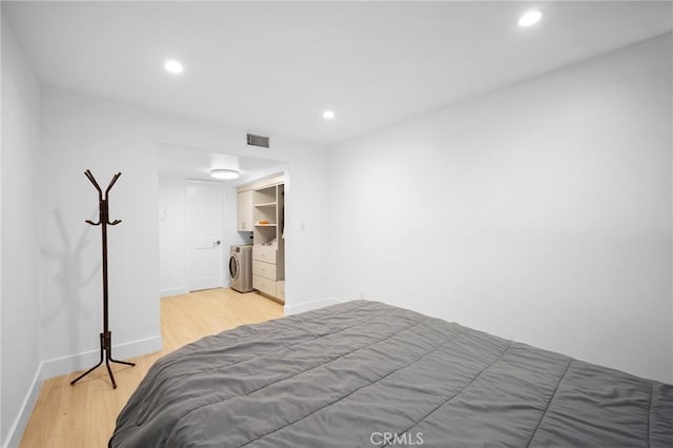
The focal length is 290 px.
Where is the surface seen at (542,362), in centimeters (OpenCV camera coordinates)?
(98, 66, 136)

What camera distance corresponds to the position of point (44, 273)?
2.47 meters

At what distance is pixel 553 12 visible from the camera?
5.56 feet

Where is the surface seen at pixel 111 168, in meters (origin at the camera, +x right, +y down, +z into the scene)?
(-2.18, -0.54, 2.77)

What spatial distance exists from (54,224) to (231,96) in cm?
194

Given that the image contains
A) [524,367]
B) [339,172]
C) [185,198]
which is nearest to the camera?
[524,367]

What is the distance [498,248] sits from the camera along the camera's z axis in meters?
2.66

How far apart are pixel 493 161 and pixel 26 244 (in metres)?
3.83

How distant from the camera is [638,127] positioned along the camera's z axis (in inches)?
77.7

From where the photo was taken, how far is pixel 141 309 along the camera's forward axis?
2.93m

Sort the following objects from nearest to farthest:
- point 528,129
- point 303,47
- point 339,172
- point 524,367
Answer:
point 524,367 < point 303,47 < point 528,129 < point 339,172

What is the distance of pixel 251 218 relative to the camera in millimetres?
5672

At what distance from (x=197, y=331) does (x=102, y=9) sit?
3.32 metres

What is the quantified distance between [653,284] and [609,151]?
961mm

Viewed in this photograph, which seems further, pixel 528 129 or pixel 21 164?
pixel 528 129

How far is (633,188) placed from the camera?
1997 mm

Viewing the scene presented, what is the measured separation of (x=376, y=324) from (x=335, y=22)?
192 centimetres

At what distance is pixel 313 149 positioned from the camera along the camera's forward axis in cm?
437

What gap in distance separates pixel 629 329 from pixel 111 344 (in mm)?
4340

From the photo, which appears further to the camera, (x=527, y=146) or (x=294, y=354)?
(x=527, y=146)

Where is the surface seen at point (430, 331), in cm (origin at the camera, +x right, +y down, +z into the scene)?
(57, 65, 173)

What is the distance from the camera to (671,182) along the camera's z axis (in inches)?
73.2

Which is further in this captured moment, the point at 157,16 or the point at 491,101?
the point at 491,101
